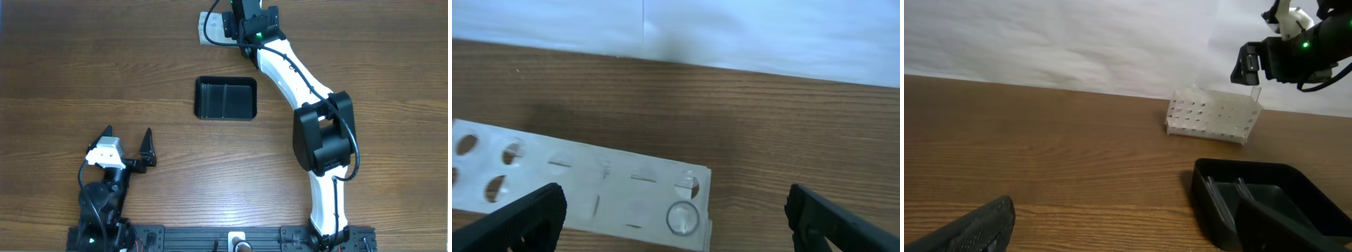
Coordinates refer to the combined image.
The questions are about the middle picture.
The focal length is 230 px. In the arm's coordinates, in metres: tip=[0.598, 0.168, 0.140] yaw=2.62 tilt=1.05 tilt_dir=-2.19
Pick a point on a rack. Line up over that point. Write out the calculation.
Rack: at (578, 189)
Where the gripper would land: (667, 210)
Offset right in the image: about -0.059 m
Offset up in the image: about 0.010 m
Image right, in the arm's axes = (cos(yaw), sin(yaw)) = (cos(2.62), sin(2.62)) = (-0.867, 0.498)
Image up, in the arm's axes = (-sin(yaw), cos(yaw)) = (-0.498, -0.867)
Move = offset right * image right + offset up * image up = -0.059 * (-0.867, 0.498) + 0.010 * (-0.498, -0.867) = (0.046, -0.038) m
Target = tip + move = (0.598, 0.168) + (0.046, -0.038) = (0.644, 0.130) m
Distance to move = sqrt(0.046^2 + (-0.038)^2) = 0.060 m
Lined up before the move (within 0.02 m)? 0.060 >= 0.02, so no
